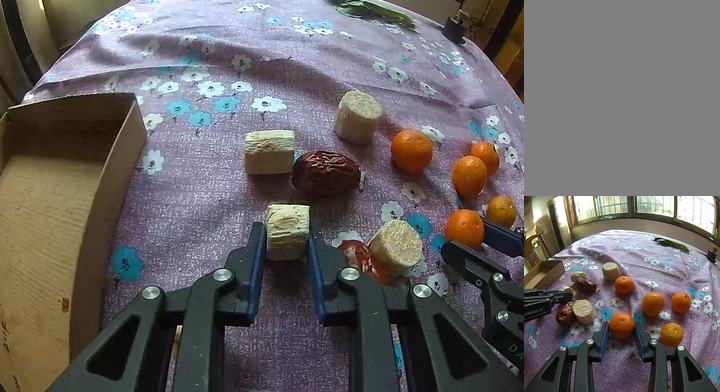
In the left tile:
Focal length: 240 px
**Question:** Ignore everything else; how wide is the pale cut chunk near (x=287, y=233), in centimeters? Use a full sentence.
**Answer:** A gripper closing on the pale cut chunk near (x=287, y=233) needs an opening of about 2.0 cm.

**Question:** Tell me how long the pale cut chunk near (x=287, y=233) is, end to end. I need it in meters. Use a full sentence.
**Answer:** The span of the pale cut chunk near (x=287, y=233) along its longest direction is 0.029 m.

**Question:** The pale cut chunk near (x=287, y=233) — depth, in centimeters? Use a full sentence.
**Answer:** The pale cut chunk near (x=287, y=233) is at a depth of 10.8 cm.

